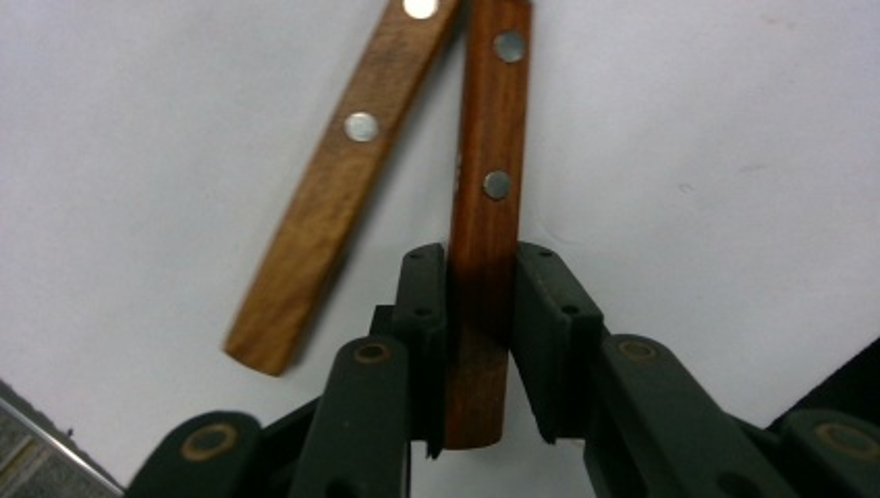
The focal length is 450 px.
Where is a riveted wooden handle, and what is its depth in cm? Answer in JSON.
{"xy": [289, 285], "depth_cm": 10.3}
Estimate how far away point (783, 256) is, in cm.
10.7
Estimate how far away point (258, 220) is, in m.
0.108
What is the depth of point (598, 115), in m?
0.103
